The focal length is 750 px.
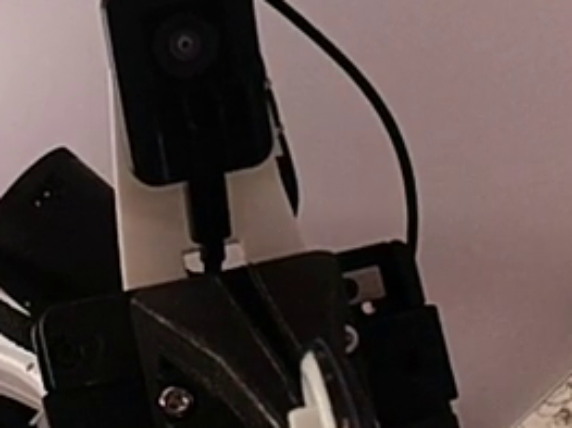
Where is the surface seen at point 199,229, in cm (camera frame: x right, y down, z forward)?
(-2.3, 0.4, 19.4)

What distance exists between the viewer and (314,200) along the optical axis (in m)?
0.70

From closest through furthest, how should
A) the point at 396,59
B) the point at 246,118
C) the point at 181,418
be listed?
1. the point at 181,418
2. the point at 246,118
3. the point at 396,59

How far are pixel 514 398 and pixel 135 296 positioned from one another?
0.65m

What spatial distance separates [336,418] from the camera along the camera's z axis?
9.1cm

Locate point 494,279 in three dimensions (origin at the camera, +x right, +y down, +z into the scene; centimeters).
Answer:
(20.1, 6.6, 70.8)

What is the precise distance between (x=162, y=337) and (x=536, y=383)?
0.65 meters

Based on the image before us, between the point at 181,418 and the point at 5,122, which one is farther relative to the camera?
the point at 5,122

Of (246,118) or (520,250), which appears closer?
(246,118)

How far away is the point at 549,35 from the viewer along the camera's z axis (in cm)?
65.4

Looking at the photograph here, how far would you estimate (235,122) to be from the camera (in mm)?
178

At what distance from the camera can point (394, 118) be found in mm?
681

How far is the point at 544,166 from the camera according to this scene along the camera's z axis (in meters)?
0.68

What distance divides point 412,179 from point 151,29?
0.53 meters

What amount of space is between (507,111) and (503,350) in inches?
9.41

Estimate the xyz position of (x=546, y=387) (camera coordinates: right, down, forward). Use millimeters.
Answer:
(261, 181, 719)

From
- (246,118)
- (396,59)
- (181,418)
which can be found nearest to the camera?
(181,418)

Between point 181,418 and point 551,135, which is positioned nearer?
point 181,418

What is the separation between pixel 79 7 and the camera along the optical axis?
0.68 m

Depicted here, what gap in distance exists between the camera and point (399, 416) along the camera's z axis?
184mm

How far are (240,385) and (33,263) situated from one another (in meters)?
0.15

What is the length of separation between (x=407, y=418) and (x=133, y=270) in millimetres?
81

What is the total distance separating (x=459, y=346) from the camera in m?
0.73
